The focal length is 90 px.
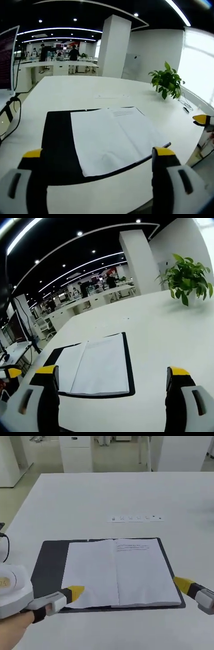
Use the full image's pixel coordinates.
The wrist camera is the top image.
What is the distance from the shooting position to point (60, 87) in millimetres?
642

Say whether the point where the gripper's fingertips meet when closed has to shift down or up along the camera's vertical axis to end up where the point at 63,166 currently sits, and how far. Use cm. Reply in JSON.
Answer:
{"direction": "down", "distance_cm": 10.2}

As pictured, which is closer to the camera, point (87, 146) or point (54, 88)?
point (87, 146)

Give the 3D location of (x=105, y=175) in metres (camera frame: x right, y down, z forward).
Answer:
(-0.001, 0.180, 0.198)

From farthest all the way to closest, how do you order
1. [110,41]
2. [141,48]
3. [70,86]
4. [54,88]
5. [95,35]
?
1. [95,35]
2. [141,48]
3. [110,41]
4. [70,86]
5. [54,88]

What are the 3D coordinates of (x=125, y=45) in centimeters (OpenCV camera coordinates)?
(63.4, -201.0, 255.9)

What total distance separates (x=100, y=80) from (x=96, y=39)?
665.8 cm

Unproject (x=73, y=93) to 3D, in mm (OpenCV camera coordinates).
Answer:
(-220, -90, 585)

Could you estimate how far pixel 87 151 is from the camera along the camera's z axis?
253 millimetres

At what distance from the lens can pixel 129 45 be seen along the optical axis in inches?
133.67

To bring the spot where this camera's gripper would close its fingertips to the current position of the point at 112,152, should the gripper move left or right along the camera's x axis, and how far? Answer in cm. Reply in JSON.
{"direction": "right", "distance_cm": 2.6}

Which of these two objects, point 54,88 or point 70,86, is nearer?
point 54,88

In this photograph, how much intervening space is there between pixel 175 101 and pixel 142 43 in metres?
3.017

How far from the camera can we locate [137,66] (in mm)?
3129

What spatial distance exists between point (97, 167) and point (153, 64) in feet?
10.520

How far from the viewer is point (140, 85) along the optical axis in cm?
116.0

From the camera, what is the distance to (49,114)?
361 mm

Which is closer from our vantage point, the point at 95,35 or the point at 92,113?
the point at 92,113

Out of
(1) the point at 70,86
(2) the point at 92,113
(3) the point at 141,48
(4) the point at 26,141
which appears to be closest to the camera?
(4) the point at 26,141

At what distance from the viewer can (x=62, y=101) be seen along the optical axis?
47.9 centimetres

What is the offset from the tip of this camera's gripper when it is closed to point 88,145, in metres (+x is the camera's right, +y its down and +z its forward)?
(-0.049, 0.062, 0.161)

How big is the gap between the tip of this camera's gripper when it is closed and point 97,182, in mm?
145

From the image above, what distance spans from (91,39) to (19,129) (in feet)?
24.006

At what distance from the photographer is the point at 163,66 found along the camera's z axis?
2.250 m

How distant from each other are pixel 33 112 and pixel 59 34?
22.540 feet

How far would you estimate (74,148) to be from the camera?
0.255 m

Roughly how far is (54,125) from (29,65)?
100.33 inches
